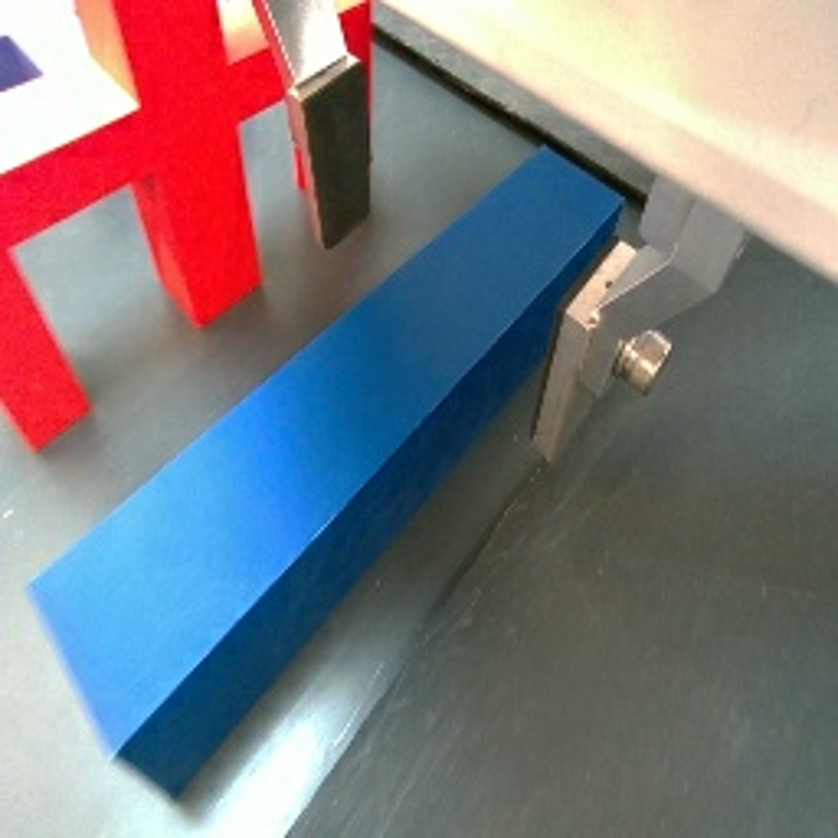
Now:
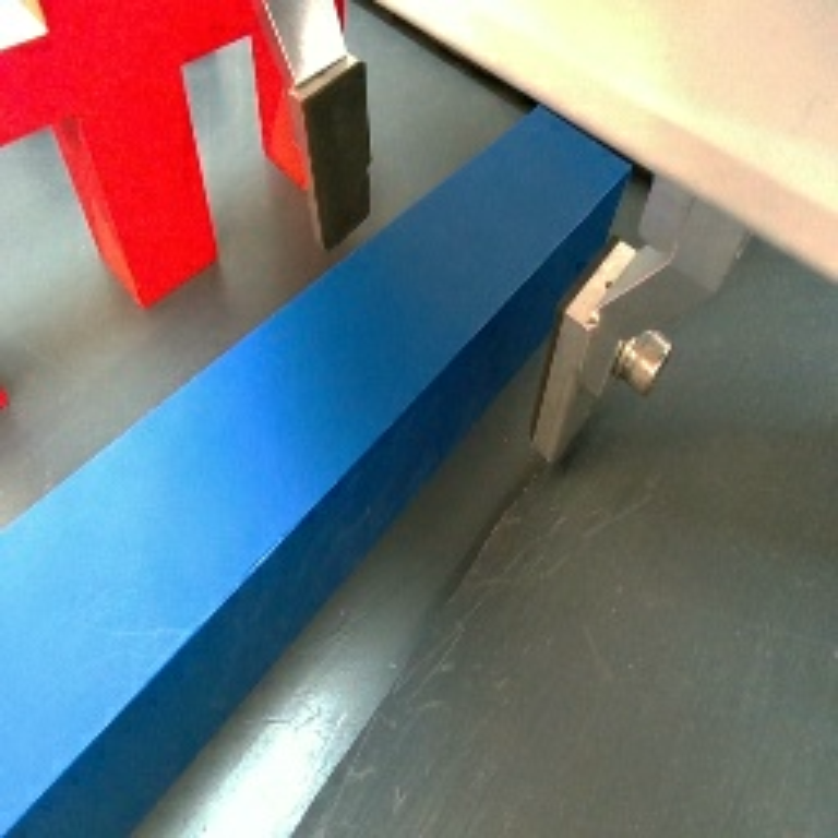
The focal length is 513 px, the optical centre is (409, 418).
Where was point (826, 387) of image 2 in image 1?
[779, 391]
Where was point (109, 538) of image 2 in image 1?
[198, 515]
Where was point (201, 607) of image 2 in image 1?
[272, 568]
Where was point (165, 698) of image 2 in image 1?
[244, 640]
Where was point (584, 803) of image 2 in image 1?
[571, 709]
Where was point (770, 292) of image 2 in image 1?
[745, 309]
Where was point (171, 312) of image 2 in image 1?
[224, 332]
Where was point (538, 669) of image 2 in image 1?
[539, 619]
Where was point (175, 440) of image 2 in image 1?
[244, 439]
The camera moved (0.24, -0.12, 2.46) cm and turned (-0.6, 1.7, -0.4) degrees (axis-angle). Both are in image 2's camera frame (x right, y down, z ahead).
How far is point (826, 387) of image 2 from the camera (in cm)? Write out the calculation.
In image 1: (779, 391)
Lens distortion: small
Without the rotation = (779, 391) rotated by (0.6, -1.7, 0.4) degrees = (757, 389)
Disparity in x = 757 - 826 = -69 px
Pixels from centre = 757 - 409 = 348 px
Depth = (focal length * move right - pixels from centre * move ahead) / disparity = (513 * 0.24 - 348 * 2.46) / (-69) = (123.12 - 856.08) / (-69) = -732.96 / (-69) = 10.6 cm
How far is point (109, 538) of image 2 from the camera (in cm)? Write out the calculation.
In image 1: (198, 515)
Lens distortion: small, but non-square pixels can throw off triangulation
Estimated depth: about 9.4 cm
